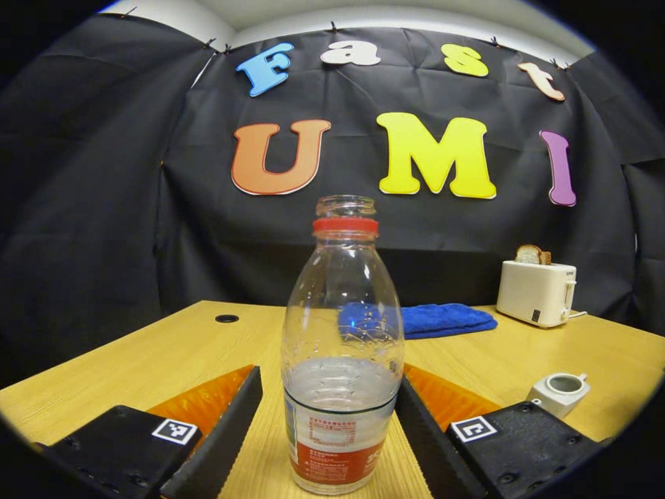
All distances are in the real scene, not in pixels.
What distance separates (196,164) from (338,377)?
0.77 meters

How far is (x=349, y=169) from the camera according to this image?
632 millimetres

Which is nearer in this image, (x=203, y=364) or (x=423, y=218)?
(x=203, y=364)

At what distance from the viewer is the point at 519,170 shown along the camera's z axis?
1.981 ft

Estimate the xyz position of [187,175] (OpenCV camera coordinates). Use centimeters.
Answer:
(-42.6, -25.6, 64.0)

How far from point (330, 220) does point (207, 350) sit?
0.34 metres

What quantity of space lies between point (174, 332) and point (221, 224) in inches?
14.25

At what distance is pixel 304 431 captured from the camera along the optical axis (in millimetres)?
92

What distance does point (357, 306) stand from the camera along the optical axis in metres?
0.10

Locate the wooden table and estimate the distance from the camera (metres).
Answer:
(179,354), 0.290 metres

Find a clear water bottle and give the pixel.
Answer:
(342,354)

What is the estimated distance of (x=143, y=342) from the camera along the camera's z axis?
0.986 feet

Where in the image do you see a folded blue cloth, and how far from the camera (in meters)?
(446, 319), 0.442 meters

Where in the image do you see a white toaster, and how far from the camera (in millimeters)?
[536,292], 431 millimeters

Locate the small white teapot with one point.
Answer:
(558, 390)

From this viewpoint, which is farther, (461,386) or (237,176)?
(237,176)

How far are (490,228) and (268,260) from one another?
0.61 m

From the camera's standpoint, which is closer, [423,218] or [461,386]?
[461,386]

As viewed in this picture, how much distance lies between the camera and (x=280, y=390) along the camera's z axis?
9.47 inches

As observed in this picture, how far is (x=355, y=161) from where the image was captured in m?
0.63

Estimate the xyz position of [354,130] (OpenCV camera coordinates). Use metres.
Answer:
(0.061, -0.378, 0.642)

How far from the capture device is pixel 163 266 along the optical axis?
61.7 cm
